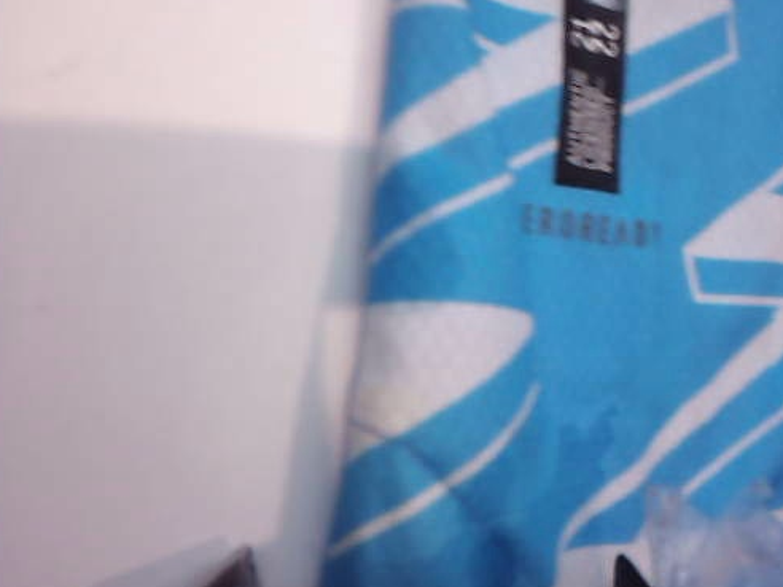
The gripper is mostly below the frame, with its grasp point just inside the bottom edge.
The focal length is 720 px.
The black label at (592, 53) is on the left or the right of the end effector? Right
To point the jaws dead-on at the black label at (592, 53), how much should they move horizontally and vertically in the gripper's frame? 2.6 centimeters to the right; 5.3 centimeters up
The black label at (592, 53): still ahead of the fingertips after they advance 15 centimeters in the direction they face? No
